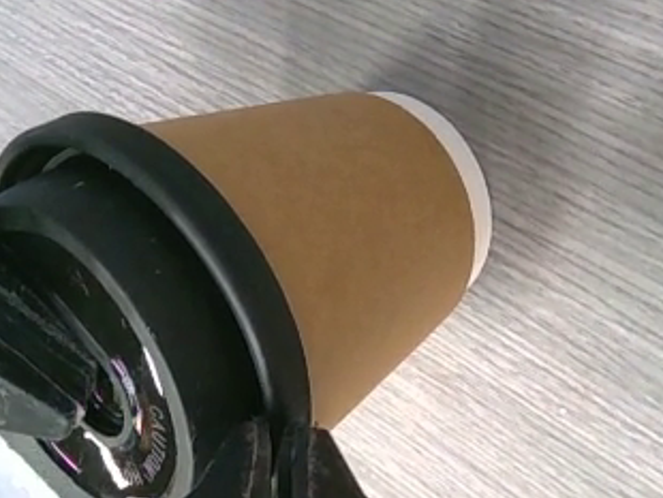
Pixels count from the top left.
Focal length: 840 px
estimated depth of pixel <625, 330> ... 198 millimetres
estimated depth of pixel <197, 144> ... 152 millimetres
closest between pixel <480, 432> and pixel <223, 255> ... Pixel <223, 255>
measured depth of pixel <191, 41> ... 261 millimetres
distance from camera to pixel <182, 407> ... 133 millimetres
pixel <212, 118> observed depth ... 170 millimetres
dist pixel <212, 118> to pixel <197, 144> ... 19 millimetres
